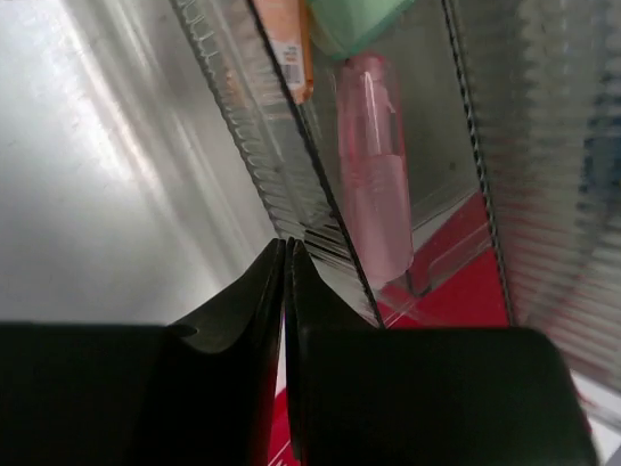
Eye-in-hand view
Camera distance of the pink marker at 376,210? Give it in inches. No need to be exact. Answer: 6 in.
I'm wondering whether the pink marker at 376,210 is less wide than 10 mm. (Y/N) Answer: N.
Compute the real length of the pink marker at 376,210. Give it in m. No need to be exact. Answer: 0.08 m.
